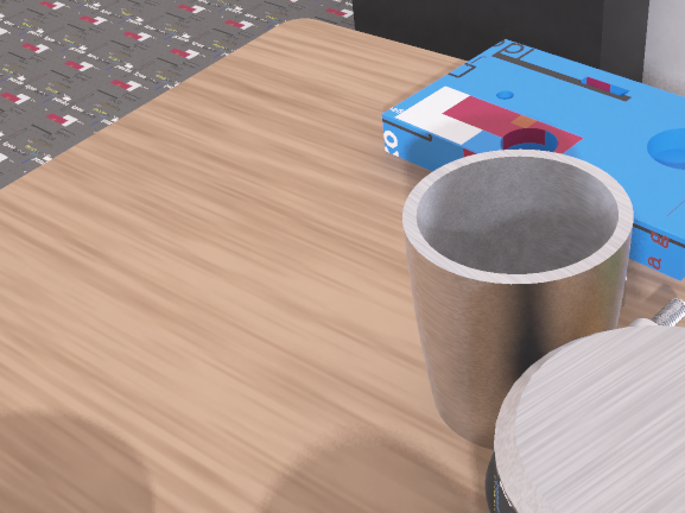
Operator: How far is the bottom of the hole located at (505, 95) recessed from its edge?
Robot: 0.3 cm.
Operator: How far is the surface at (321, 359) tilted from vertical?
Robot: 90 deg.
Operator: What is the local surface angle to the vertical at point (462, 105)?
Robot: 90 deg.
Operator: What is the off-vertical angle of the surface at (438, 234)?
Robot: 3 deg.
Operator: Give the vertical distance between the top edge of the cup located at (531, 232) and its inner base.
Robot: 7.6 cm.
